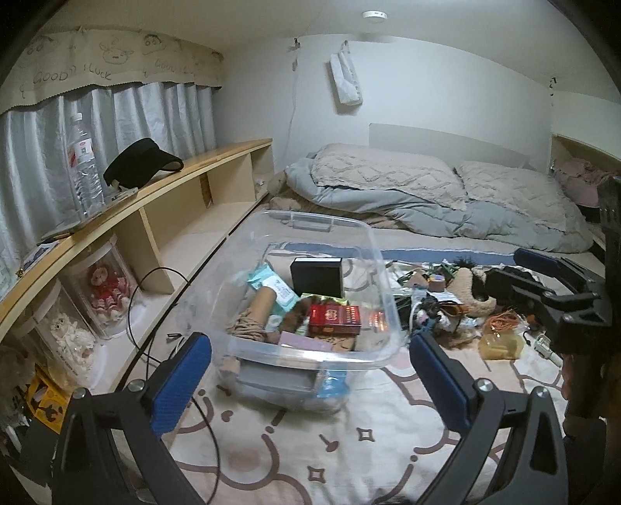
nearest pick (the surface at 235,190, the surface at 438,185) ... surface at 438,185
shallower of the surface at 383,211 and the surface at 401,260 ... surface at 401,260
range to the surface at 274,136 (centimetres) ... 122.9
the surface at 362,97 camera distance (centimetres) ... 103.1
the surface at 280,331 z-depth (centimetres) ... 41.4
